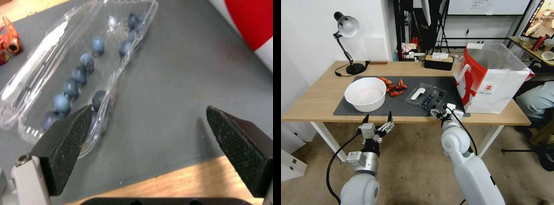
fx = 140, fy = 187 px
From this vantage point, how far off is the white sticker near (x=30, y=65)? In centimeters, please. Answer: about 19.3 centimetres
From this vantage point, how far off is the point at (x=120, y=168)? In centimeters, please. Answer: about 12.6 centimetres
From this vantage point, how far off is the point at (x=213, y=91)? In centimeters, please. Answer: about 14.2 centimetres
